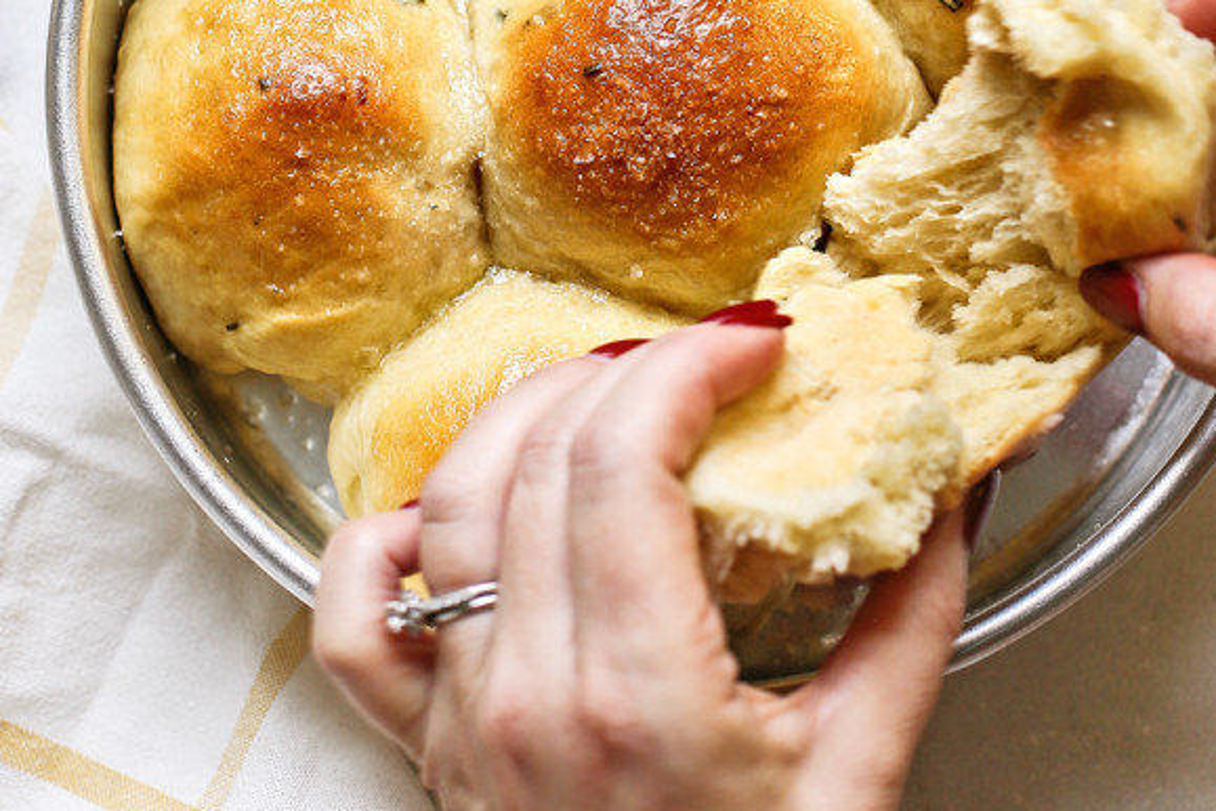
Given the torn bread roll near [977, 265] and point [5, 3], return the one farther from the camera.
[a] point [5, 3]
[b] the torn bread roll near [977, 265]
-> a
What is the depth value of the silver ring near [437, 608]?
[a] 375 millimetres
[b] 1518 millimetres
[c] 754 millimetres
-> a
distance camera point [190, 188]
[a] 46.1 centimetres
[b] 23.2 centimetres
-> a
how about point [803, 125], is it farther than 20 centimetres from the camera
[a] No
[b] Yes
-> b
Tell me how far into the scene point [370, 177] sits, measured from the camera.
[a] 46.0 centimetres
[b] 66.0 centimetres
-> a
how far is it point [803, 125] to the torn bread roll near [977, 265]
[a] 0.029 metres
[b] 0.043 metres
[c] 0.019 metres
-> b
